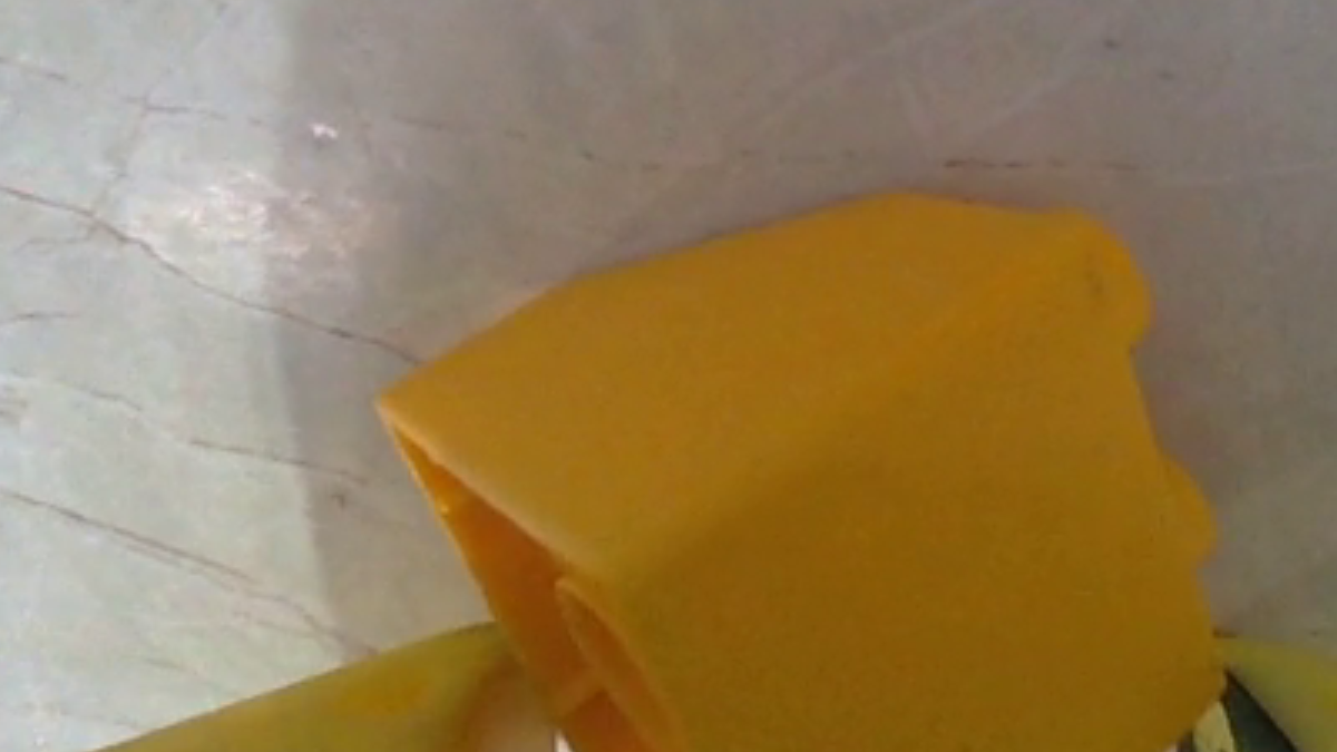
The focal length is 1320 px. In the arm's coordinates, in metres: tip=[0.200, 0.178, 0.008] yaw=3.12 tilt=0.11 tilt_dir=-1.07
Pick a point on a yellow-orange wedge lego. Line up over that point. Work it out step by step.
Yellow-orange wedge lego: pixel (864, 563)
Where the gripper would land: (867, 693)
Offset right in the image ≈ 0.000 m
Offset up in the image ≈ 0.029 m
Image right, in the arm's axes = (cos(yaw), sin(yaw)) = (cos(3.12), sin(3.12)) = (-1.000, 0.022)
Image up, in the arm's axes = (-sin(yaw), cos(yaw)) = (-0.022, -1.000)
Move = offset right * image right + offset up * image up = 0.000 * (-1.000, 0.022) + 0.029 * (-0.022, -1.000) = (-0.001, -0.029) m
New position = tip + move = (0.200, 0.178) + (-0.001, -0.029) = (0.199, 0.149) m
Length of the move = sqrt((-0.001)^2 + (-0.029)^2) = 0.029 m
Lined up before the move (within 0.02 m)? 0.029 >= 0.02, so no
